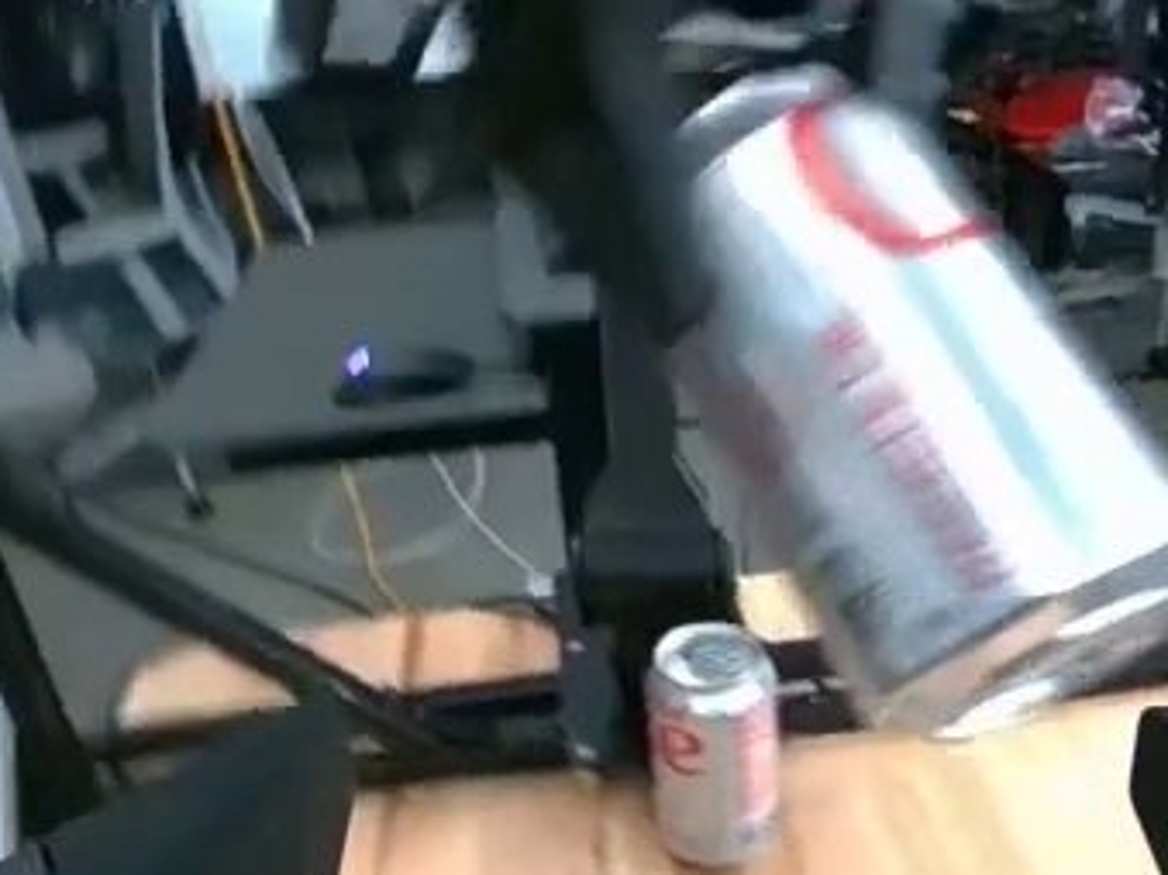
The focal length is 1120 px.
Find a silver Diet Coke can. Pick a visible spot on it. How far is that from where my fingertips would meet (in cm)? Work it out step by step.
Where the fingertips would meet: pixel (774, 746), depth: about 10.9 cm
Silver Diet Coke can: pixel (708, 680), depth: about 55.0 cm
Forward = object depth - fingertip depth = 55.0 - 10.9 = 44.1 cm
Right of the fingertips: about 1.0 cm
Down from the fingertips: about 4.2 cm
Distance = sqrt(forward^2 + right^2 + down^2) = sqrt(44.1^2 + 1.0^2 + 4.2^2) = 44.3 cm
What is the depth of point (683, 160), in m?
0.214
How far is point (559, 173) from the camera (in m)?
0.232
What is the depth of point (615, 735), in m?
0.649
